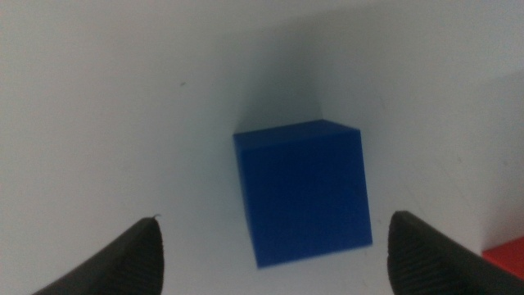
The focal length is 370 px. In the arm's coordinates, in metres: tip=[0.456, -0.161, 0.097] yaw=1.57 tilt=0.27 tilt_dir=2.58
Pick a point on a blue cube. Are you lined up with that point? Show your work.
Blue cube: at (303, 192)
Where the gripper would land: (264, 210)
Offset right in the image ≈ 0.016 m
Offset up in the image ≈ 0.006 m
Image right, in the arm's axes = (cos(yaw), sin(yaw)) = (cos(1.57), sin(1.57)) = (0.001, 1.000)
Image up, in the arm's axes = (-sin(yaw), cos(yaw)) = (-1.000, 0.001)
Move = offset right · image right + offset up · image up = 0.016 · (0.001, 1.000) + 0.006 · (-1.000, 0.001) = (-0.006, 0.016) m
Target = tip + move = (0.456, -0.161) + (-0.006, 0.016) = (0.450, -0.145) m
Length of the move = √((-0.006)² + 0.016²) = 0.017 m
Lined up (within 0.02 m)? 0.017 < 0.02, so yes
